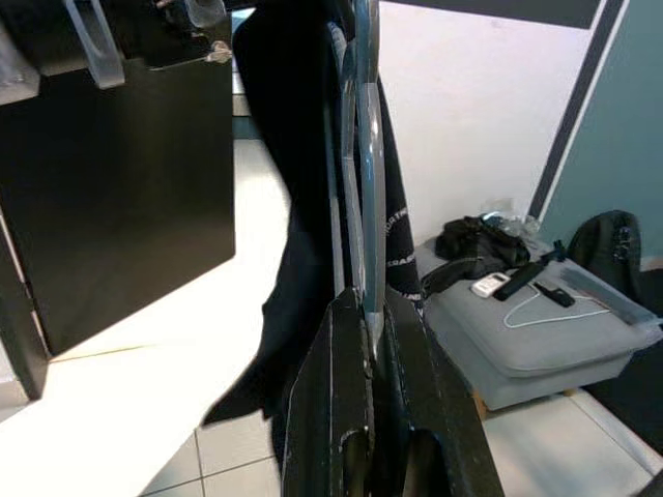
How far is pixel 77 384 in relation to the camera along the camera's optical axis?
1.09 m

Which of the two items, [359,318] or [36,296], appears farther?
[36,296]

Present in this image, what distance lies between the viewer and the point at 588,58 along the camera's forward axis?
3.850 feet

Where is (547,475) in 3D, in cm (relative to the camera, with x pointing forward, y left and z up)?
(99.6, -51.9, -55.1)

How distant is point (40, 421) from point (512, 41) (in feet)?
4.91

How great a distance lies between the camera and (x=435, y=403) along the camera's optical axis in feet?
0.22

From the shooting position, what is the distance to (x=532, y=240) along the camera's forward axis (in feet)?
3.70

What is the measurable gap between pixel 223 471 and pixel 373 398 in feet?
3.46

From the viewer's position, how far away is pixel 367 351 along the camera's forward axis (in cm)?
7.8

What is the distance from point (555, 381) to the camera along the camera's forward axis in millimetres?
1006

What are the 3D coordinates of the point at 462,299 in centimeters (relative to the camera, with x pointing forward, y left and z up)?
(104.8, -33.1, -13.8)

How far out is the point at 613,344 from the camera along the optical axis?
965 mm

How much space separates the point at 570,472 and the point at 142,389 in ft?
3.58

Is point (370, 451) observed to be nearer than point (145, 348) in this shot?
Yes

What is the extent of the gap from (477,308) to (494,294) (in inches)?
2.71

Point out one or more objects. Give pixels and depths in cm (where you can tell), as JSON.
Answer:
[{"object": "hanger bar", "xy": [364, 187]}, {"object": "grey cushion", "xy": [540, 337], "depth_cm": 93.3}]

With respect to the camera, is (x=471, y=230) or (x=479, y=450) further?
(x=471, y=230)

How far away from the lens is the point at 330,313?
8.1 centimetres
